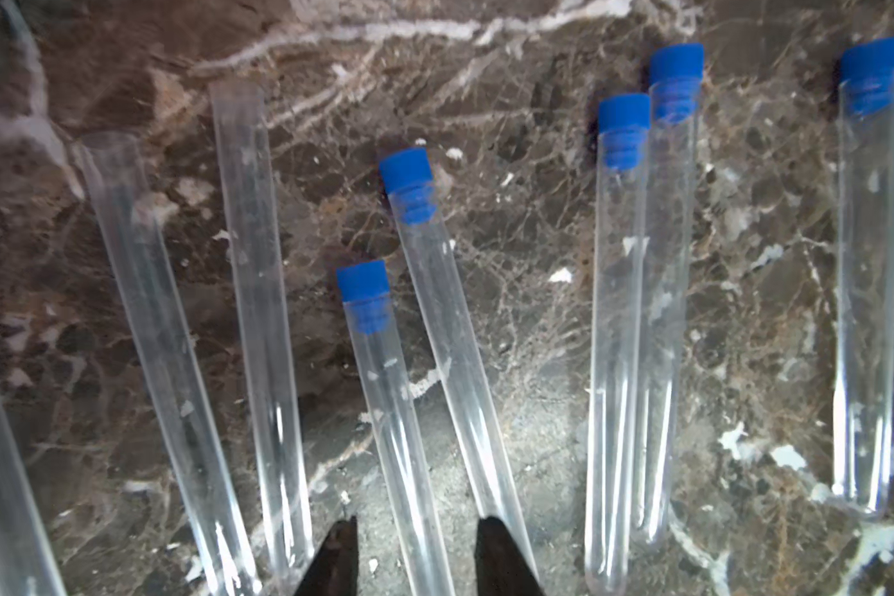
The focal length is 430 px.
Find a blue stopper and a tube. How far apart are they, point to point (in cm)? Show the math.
Blue stopper: at (872, 61), depth ≈ 14.7 cm
Tube: at (114, 173), depth ≈ 13.5 cm
Offset across the image ≈ 25.3 cm
Depth offset = 14.7 - 13.5 = 1.2 cm
Distance = √(offset across the image² + depth offset²) = √(25.3² + 1.2²) = 25.3 cm
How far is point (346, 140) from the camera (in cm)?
14.2
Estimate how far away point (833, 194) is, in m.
0.161
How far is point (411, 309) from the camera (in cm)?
14.6
